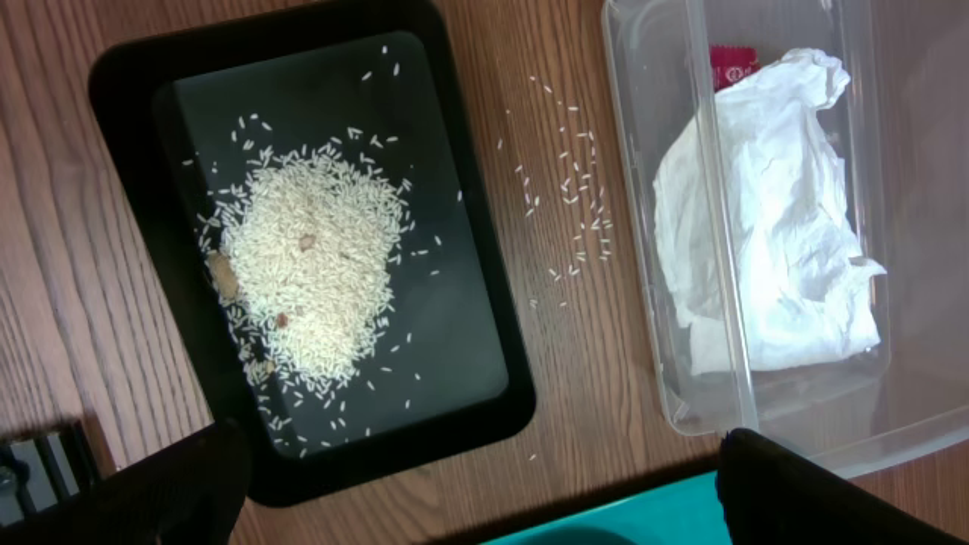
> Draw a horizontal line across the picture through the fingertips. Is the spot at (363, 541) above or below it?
below
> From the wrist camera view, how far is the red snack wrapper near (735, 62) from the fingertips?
295 mm
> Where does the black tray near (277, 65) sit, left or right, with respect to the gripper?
left
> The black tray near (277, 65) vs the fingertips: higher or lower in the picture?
higher
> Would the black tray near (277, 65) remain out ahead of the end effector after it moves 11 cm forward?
yes
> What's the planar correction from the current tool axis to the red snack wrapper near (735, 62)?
149 mm right, 57 mm up
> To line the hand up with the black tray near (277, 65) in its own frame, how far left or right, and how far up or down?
124 mm left, 56 mm up
